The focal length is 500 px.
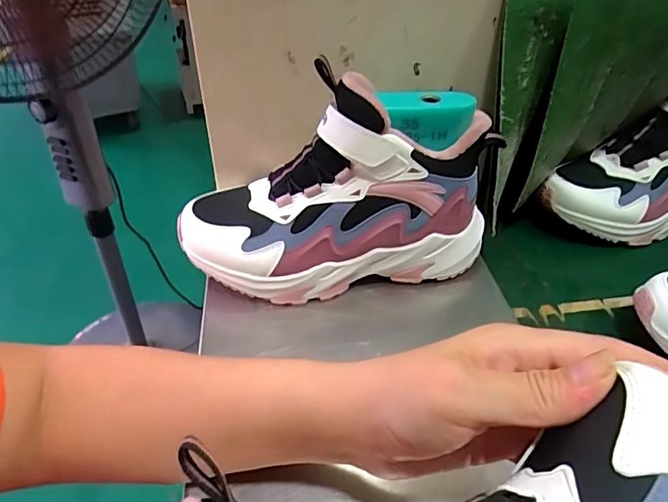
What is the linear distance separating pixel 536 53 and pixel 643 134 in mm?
178

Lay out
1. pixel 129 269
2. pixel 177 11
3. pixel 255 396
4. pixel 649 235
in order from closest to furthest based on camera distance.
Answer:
1. pixel 255 396
2. pixel 649 235
3. pixel 129 269
4. pixel 177 11

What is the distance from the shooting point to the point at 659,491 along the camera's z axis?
14.5 cm

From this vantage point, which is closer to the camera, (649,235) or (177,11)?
(649,235)

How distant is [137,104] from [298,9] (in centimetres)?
195.7

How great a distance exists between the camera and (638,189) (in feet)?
1.544

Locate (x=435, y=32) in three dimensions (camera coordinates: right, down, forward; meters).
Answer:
(0.076, -0.163, 0.372)

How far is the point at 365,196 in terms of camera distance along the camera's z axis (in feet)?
1.191

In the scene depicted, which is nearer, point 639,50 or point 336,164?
point 336,164

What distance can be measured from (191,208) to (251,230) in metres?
0.056

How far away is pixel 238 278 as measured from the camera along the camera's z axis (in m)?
0.374

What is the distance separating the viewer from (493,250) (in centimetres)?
49.4

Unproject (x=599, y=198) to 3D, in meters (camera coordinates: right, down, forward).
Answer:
(0.251, -0.049, 0.470)

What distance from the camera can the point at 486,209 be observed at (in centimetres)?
43.6

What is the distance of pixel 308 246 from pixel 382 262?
6.0cm

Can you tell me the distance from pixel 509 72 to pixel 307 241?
201mm

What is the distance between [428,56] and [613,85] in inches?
6.73

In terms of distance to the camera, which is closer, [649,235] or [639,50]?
[639,50]

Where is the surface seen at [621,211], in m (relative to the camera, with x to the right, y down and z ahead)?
(0.272, -0.038, 0.471)

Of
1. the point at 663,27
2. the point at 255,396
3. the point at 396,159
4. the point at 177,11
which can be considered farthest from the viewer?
the point at 177,11

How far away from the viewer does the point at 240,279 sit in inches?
14.75

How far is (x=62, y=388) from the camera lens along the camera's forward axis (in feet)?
0.885

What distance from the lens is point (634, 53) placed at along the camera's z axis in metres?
0.399
